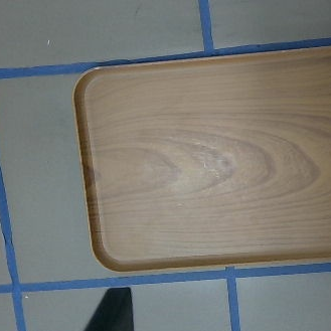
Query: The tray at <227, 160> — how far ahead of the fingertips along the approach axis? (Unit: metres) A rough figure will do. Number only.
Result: 0.34
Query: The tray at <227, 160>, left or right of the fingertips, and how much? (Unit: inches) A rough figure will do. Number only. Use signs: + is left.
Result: 1
